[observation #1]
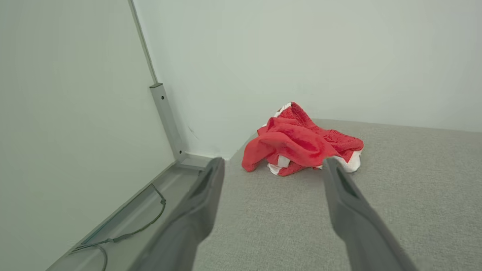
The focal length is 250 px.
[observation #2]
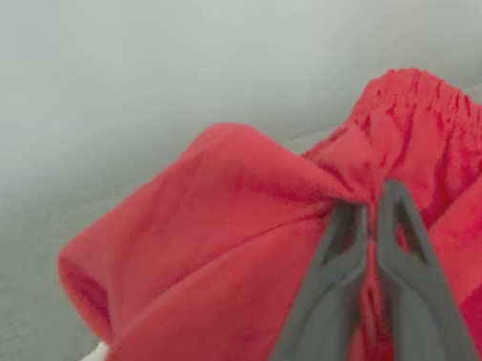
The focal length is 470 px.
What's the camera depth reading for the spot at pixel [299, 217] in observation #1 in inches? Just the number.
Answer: 11.7
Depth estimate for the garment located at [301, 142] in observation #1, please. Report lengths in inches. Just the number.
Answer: 13.0
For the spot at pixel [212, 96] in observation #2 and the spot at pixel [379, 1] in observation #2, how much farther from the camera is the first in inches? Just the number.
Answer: 2.4
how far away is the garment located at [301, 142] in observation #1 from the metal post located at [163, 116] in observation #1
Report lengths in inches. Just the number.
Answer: 25.7
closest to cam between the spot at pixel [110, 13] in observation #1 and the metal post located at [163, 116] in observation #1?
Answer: spot at pixel [110, 13] in observation #1
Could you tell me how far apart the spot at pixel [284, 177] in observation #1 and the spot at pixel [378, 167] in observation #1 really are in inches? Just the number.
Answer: 5.4
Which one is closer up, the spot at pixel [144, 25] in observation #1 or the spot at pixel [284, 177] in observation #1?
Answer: spot at pixel [284, 177] in observation #1
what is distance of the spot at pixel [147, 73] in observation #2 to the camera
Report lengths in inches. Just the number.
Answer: 15.5
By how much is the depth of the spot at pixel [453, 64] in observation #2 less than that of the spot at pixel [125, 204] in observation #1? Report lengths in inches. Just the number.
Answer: 15.4
